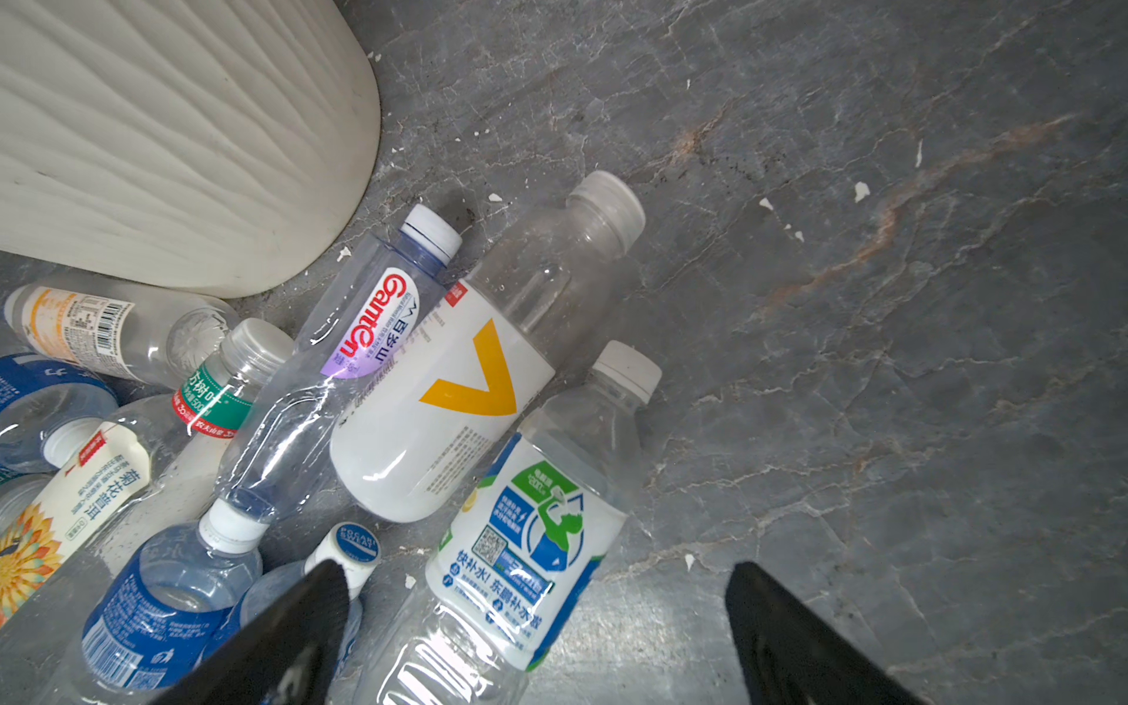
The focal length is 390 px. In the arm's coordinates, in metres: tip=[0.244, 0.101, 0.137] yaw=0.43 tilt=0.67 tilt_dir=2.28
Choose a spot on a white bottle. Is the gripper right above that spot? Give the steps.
White bottle: pixel (538, 522)
Spot straight below the gripper: (569, 516)
Gap right in the picture ~ -0.013 m
Gap up in the picture ~ -0.003 m
Picture right, in the arm's axes = (cos(yaw), sin(yaw)) = (cos(0.43), sin(0.43)) = (0.909, 0.417)
Picture up, in the arm's axes = (-sin(yaw), cos(yaw)) = (-0.417, 0.909)
Move = gap right * picture right + gap up * picture up = -0.013 * (0.909, 0.417) + (-0.003) * (-0.417, 0.909) = (-0.011, -0.008) m
Target = tip + move = (0.244, 0.101) + (-0.011, -0.008) = (0.233, 0.093) m
Distance to move = sqrt((-0.011)**2 + (-0.008)**2) = 0.014 m
Lined up (within 0.02 m)? 0.014 < 0.02, so yes
